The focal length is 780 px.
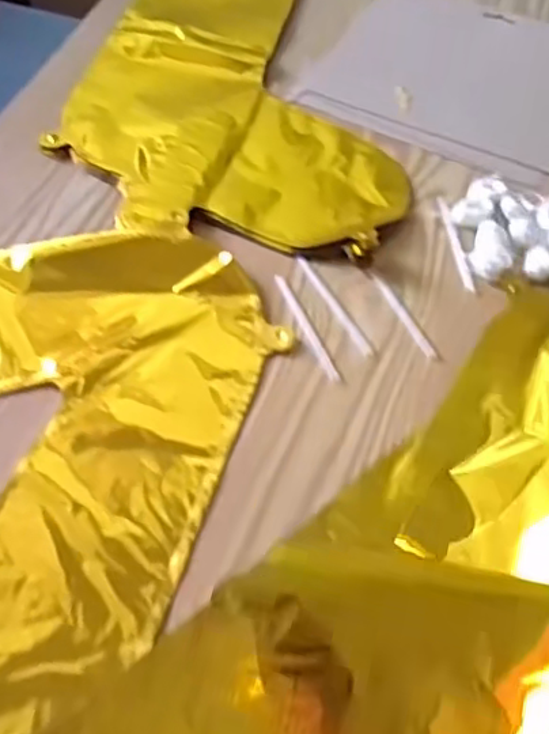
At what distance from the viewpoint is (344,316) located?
46.1 centimetres

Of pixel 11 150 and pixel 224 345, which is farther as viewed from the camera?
pixel 11 150

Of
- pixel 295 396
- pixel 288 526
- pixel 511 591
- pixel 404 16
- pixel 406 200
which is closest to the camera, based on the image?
pixel 511 591

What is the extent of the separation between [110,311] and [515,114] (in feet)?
1.075

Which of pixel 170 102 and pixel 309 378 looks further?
pixel 170 102

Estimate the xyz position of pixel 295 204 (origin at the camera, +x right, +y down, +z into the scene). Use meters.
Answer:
(0.014, -0.107, 0.510)

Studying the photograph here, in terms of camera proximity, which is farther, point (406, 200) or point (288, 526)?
point (406, 200)

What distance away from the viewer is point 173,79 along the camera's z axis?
577 mm

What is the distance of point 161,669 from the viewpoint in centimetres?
34.6

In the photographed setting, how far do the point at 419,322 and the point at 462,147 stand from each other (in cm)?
16.0

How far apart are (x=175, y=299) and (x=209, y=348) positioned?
0.132 feet

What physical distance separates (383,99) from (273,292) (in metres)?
0.207

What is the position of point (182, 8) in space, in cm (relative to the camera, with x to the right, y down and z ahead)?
(-7.3, -28.6, 61.8)

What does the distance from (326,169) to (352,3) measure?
21.2 cm

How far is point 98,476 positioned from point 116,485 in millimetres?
11

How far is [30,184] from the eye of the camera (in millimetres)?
529

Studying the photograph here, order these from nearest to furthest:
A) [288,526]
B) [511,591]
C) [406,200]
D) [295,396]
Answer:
1. [511,591]
2. [288,526]
3. [295,396]
4. [406,200]

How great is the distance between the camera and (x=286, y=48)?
612 mm

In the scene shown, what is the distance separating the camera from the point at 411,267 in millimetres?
482

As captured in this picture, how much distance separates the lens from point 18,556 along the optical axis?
38.0cm

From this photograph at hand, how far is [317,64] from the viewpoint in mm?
605

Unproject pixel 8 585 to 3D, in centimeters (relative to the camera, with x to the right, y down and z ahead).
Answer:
(-12.5, 10.3, 37.3)

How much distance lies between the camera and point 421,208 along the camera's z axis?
51.0cm
